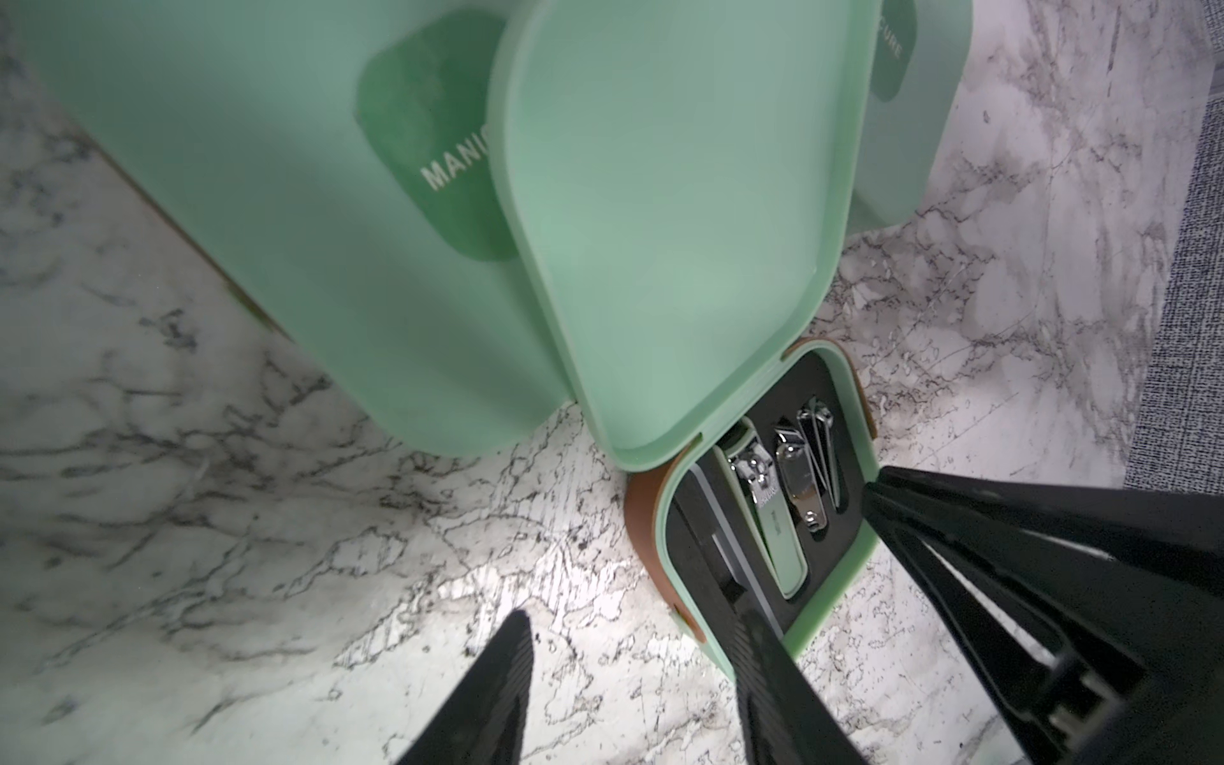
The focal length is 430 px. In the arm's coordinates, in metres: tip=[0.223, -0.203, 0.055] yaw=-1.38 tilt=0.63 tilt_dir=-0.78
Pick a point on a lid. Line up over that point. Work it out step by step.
Lid: at (677, 115)
Where the gripper would land: (548, 545)
Error right in the image ≈ 0.009 m
Error up in the image ≈ 0.100 m
Image right, in the arm's axes = (cos(yaw), sin(yaw)) = (cos(-1.38), sin(-1.38)) = (0.190, -0.982)
Image up, in the arm's axes = (-sin(yaw), cos(yaw)) = (0.982, 0.190)
Move = error right × image right + error up × image up = 0.009 × (0.190, -0.982) + 0.100 × (0.982, 0.190) = (0.100, 0.010) m
Goal = tip + move = (0.223, -0.203) + (0.100, 0.010) = (0.323, -0.193) m
Distance to move = √(0.100² + 0.010²) = 0.100 m
Already lined up (within 0.02 m)? 0.100 ≥ 0.02, so no
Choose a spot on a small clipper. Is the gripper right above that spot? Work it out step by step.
Small clipper: at (797, 463)
Where the gripper would land: (548, 545)
Error right in the image ≈ 0.097 m
Error up in the image ≈ 0.013 m
Image right, in the arm's axes = (cos(yaw), sin(yaw)) = (cos(-1.38), sin(-1.38)) = (0.190, -0.982)
Image up, in the arm's axes = (-sin(yaw), cos(yaw)) = (0.982, 0.190)
Move = error right × image right + error up × image up = 0.097 × (0.190, -0.982) + 0.013 × (0.982, 0.190) = (0.031, -0.093) m
Goal = tip + move = (0.223, -0.203) + (0.031, -0.093) = (0.254, -0.296) m
Distance to move = √(0.031² + (-0.093)²) = 0.098 m
Lined up (within 0.02 m)? 0.098 ≥ 0.02, so no
